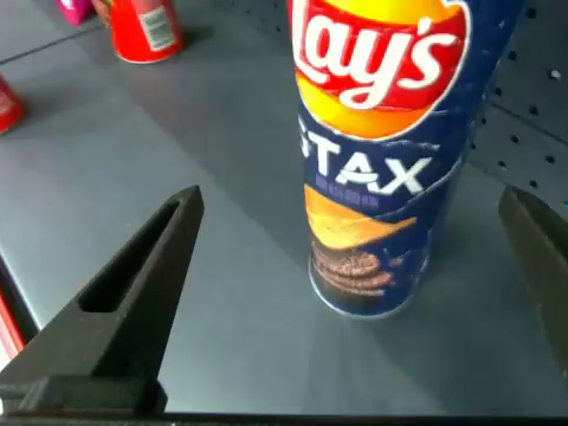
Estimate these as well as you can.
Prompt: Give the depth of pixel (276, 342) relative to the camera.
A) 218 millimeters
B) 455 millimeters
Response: A

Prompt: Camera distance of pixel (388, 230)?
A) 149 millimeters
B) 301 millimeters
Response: A

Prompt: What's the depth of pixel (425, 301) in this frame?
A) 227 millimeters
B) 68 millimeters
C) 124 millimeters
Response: A

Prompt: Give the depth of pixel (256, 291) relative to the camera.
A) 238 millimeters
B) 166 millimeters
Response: A

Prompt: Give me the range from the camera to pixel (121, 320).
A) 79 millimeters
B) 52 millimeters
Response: A

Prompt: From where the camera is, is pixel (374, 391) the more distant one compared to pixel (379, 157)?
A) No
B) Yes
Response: B

